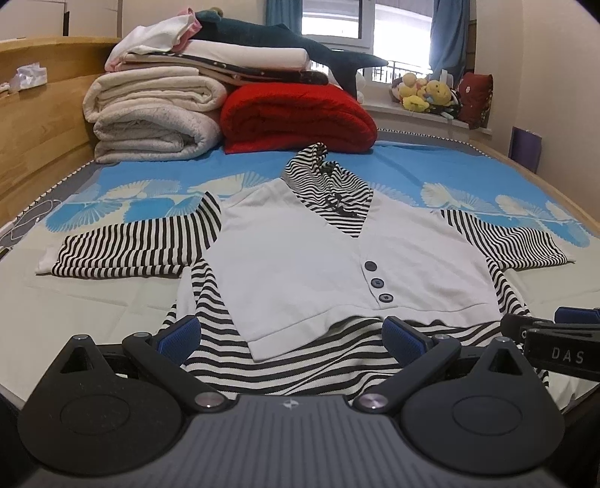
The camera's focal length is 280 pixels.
Q: How far is it from the red blanket at pixel x=296, y=116 over to the surface at x=135, y=252 (millimeters)?
A: 716 mm
Q: How far is it from the surface at x=472, y=327 over to the white vest panel at pixel x=337, y=262 (millimeters)?
A: 234 mm
Q: How far is it from the surface at x=151, y=92 over to the surface at x=210, y=19 (millimeters)?
A: 405 mm
Q: How far is it from the surface at x=464, y=152 over to the surface at x=273, y=283 (millimeters)?
A: 1338 mm
Q: Compare the depth of the surface at x=472, y=327 and the white vest panel at pixel x=337, y=262; which is closer to the camera?
A: the surface at x=472, y=327
